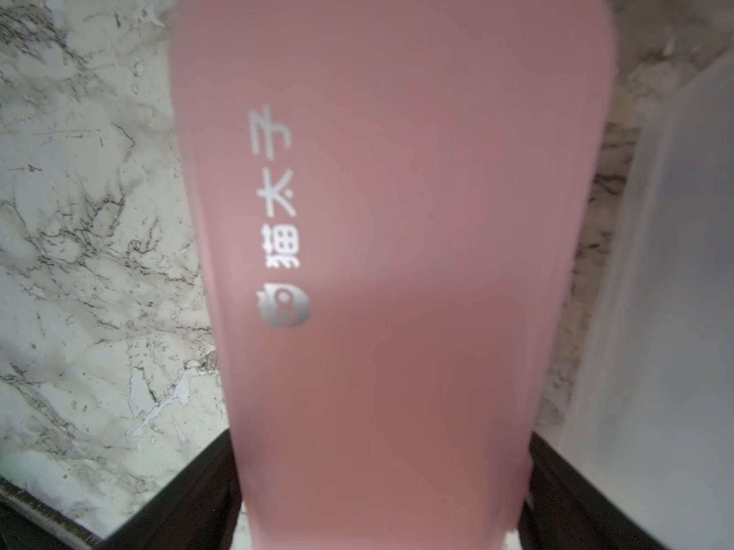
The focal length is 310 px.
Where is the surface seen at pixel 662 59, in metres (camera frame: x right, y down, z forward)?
(0.081, -0.055, 0.084)

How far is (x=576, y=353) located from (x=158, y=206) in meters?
0.187

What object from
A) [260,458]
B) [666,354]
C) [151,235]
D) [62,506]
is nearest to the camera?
[260,458]

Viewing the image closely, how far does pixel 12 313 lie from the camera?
206 millimetres

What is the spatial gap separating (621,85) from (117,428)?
0.285 meters

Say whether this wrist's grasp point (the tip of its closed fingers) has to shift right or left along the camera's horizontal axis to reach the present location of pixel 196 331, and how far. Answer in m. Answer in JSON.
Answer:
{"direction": "left", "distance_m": 0.087}

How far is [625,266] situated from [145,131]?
201 millimetres

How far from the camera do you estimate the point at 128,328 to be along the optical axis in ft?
0.564

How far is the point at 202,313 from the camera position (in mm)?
153

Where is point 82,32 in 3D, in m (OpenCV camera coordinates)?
(-0.137, -0.109, 0.148)

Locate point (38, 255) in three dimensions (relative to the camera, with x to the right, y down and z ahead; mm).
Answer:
(-200, -11, 187)

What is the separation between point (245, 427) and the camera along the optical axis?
72 mm

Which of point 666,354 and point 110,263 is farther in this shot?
point 110,263

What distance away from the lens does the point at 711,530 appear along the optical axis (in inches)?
3.88

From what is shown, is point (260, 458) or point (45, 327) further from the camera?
point (45, 327)

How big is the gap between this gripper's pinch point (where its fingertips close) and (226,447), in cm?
4.1

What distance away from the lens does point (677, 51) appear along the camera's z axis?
0.271 feet

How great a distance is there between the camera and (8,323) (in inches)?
8.26

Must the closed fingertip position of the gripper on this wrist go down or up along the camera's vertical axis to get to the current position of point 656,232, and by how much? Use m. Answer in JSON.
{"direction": "up", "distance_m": 0.062}

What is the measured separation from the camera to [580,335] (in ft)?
0.332

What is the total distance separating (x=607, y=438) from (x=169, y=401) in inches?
7.98

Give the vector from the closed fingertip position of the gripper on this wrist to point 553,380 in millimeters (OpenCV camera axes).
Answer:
(63, -16, 11)

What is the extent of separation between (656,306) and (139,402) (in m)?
0.244

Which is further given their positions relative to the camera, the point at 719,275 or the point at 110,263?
the point at 110,263

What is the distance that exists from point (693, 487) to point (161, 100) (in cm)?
24.4

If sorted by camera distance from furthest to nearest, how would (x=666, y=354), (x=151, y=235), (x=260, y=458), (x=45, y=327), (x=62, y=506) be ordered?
(x=62, y=506), (x=45, y=327), (x=151, y=235), (x=666, y=354), (x=260, y=458)

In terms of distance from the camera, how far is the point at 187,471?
0.252 ft
